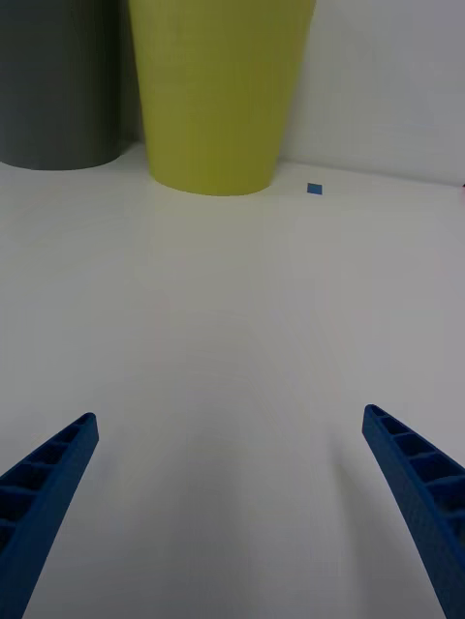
Estimate the camera's range to pixel [15, 147]. (in cm)
43.1
By how much does the camera's distance to pixel [387, 312] exceed its distance to pixel [380, 396] (cm)?
6.7
I'm trying to figure out if pixel [218, 89] or pixel [172, 414] is closer to the camera. Which?
pixel [172, 414]
Estimate how far from the lens pixel [288, 246] is. (in cm)
35.3
Could you estimate how far pixel [117, 400] is from the camera (cm)?
19.5
How far off is pixel [117, 400] from pixel [218, 89] (cm)?
31.0
how far pixel [172, 414] from pixel [380, 396]
(in cm)
11.7
